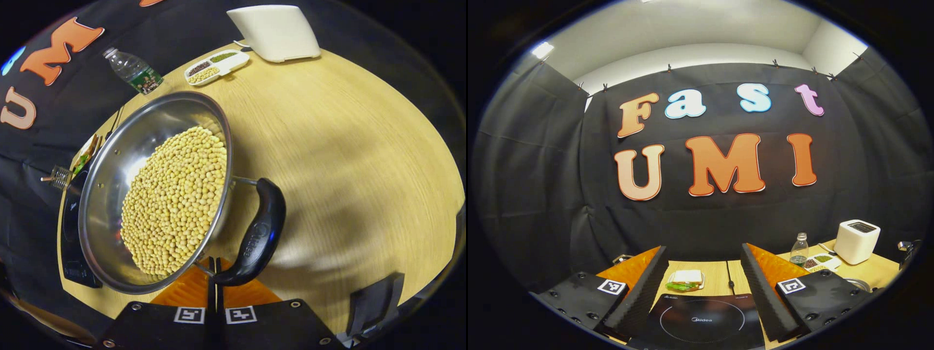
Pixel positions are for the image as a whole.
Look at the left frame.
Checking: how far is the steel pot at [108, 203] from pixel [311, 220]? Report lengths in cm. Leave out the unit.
27.8
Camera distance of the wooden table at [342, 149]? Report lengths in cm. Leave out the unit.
16.2
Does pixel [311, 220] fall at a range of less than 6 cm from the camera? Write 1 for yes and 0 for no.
0
